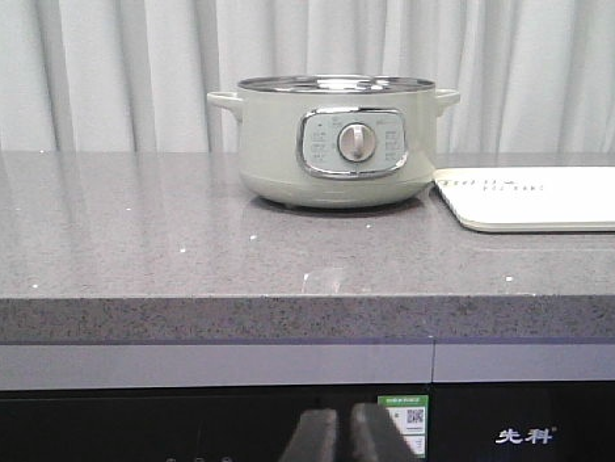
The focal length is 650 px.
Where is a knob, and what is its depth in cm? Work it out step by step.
Location: (356, 141)
Edges: (357, 124), (357, 162)
Size in pixels = 162 - 124 = 38 px
Actual size ≈ 3.9 cm
Distance from the camera = focal length · actual size / size in pixels = 650 · 3.9 / 38 = 66.7 cm
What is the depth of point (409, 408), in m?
0.572
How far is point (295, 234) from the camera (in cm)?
66.6
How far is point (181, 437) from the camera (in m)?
0.573
